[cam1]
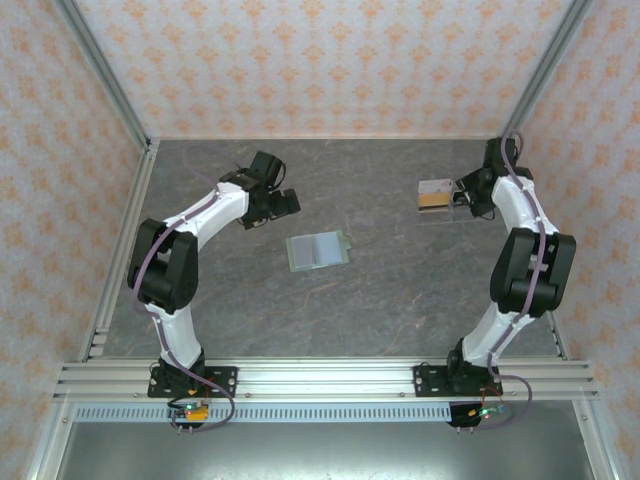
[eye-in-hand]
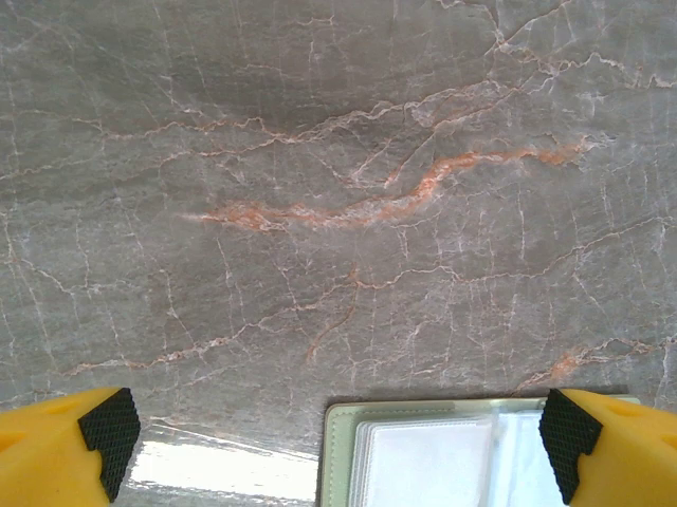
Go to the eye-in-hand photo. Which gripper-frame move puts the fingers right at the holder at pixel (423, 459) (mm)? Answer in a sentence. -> Expressed in the hand's own frame, the displacement to the holder at pixel (423, 459) is 36mm to the right, 83mm down and 51mm forward.
